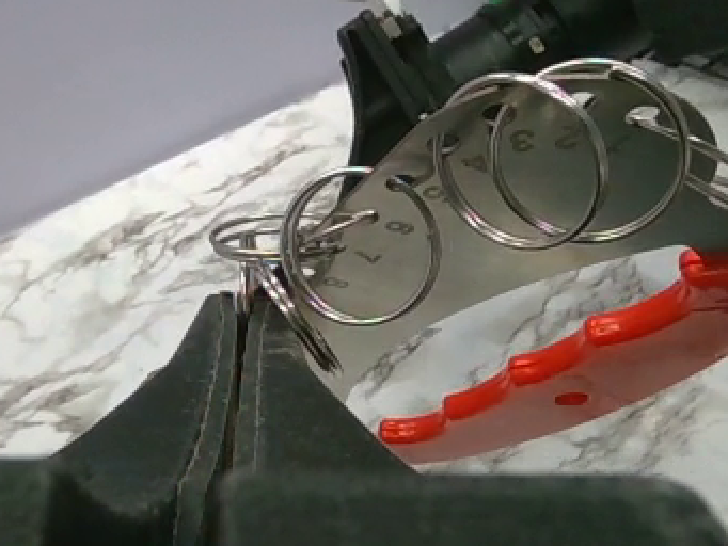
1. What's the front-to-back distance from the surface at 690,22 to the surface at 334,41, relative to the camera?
467 mm
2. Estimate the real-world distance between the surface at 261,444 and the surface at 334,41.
765 mm
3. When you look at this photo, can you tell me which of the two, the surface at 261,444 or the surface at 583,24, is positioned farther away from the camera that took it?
the surface at 583,24
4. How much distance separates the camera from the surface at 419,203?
129 mm
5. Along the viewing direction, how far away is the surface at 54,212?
746 mm
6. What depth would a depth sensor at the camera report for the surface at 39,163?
718 mm
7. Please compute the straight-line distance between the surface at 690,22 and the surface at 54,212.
582 mm
